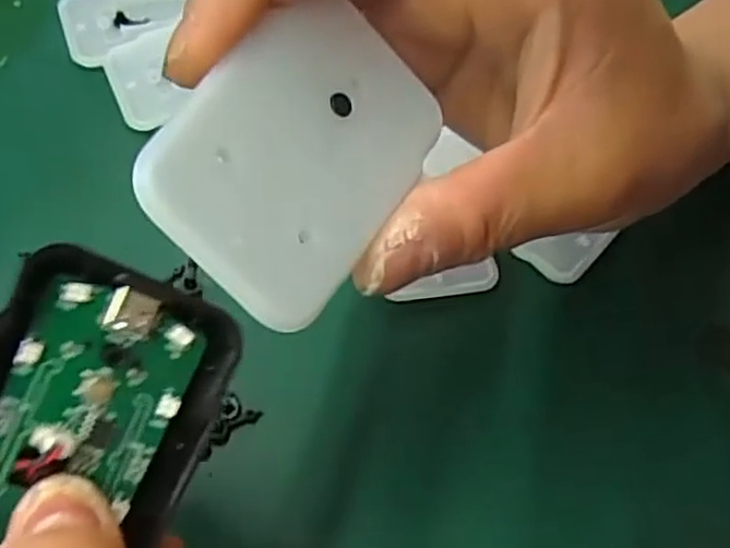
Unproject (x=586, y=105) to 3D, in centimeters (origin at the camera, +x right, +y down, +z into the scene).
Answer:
(4.4, -3.4, 16.1)

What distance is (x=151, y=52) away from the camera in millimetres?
290

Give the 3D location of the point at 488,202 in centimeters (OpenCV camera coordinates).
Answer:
(2.4, -1.4, 15.4)

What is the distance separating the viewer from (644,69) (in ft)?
0.539

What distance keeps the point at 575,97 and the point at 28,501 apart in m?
0.130

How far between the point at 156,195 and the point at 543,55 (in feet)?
0.272

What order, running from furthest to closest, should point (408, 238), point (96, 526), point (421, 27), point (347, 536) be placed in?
point (347, 536) → point (421, 27) → point (408, 238) → point (96, 526)

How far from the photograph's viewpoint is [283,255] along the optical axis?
0.440 feet

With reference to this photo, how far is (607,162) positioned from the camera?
6.40 inches

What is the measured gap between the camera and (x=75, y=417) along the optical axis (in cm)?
13.7

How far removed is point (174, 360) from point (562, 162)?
87 mm

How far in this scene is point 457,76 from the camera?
19.2cm

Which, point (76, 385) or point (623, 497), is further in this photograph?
point (623, 497)

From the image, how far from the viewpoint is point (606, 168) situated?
16.2cm

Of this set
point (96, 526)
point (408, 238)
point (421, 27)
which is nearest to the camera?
point (96, 526)

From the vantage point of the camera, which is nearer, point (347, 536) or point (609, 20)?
point (609, 20)

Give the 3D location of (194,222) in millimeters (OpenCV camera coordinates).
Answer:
(-28, -9, 125)

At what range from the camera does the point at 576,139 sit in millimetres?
161

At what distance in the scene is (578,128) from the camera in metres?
0.161

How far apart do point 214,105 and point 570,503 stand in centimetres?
15.6

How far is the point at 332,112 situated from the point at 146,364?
6.0 centimetres

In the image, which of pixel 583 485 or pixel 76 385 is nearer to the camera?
pixel 76 385
